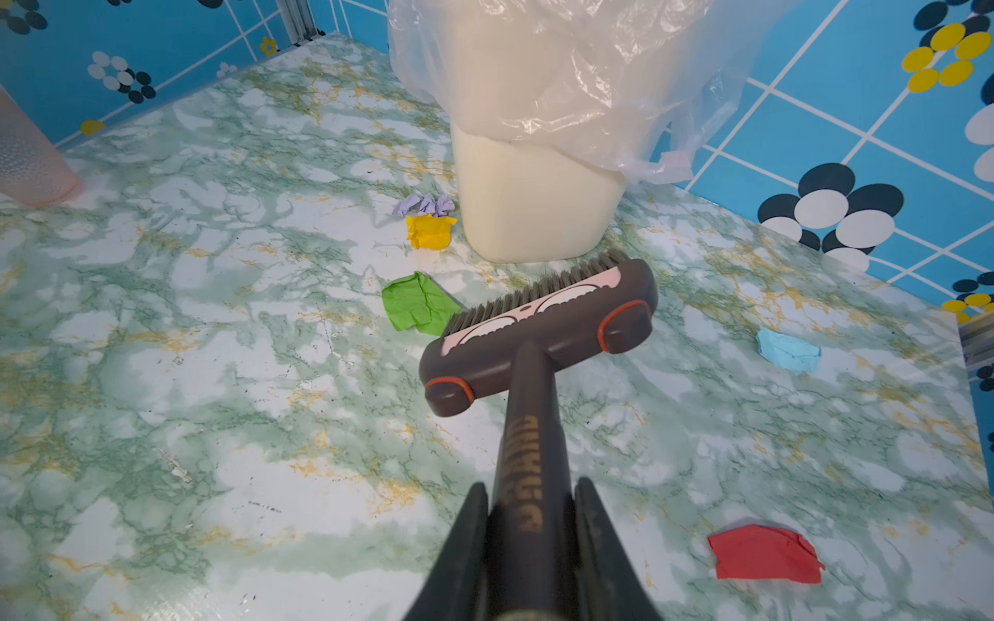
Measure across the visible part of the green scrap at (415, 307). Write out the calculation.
Physical size ≈ 6.2 cm
Edges: (397, 329), (435, 284)
Apparent size = √((435 − 397)² + (329 − 284)²) = 59 px
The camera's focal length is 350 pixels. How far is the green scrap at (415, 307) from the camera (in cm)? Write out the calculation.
Depth = focal length × physical size ÷ apparent size = 350 × 6.2 ÷ 59 = 36.8 cm
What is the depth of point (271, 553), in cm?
26.1
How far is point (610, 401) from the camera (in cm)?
35.2
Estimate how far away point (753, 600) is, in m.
0.279
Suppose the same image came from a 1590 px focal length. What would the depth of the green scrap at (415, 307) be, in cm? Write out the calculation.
Depth = focal length × physical size ÷ apparent size = 1590 × 6.2 ÷ 59 = 167.1 cm
